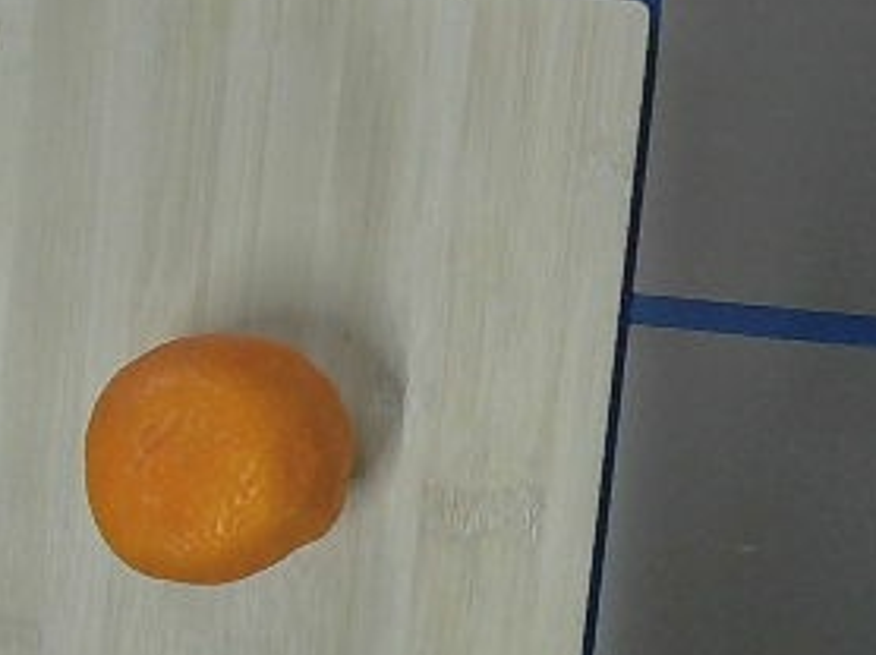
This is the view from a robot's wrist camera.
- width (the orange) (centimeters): 7.7
